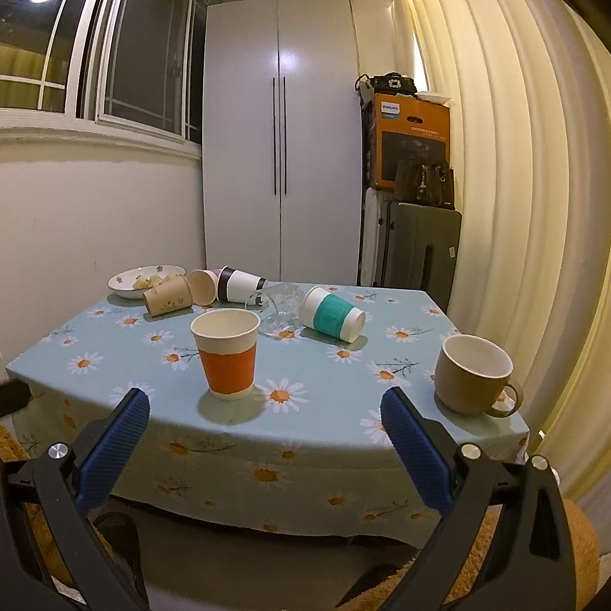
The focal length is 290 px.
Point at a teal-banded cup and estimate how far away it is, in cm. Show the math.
Position in the image: (332, 313)
Edge pixels: (301, 302), (362, 328)
Apparent size = √((362 − 301)² + (328 − 302)²) = 66 px
Real size ≈ 10.6 cm
Distance from the camera = focal length × real size ÷ apparent size = 290 × 10.6 ÷ 66 = 46.6 cm
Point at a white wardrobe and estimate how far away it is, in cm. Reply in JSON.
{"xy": [280, 164], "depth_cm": 159.3}
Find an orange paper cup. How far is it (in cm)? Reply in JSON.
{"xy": [228, 356], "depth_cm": 29.5}
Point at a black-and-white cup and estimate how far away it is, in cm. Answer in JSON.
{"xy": [242, 285], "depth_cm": 56.9}
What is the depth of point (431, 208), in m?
1.077
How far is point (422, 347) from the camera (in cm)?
42.3
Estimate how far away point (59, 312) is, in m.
0.762
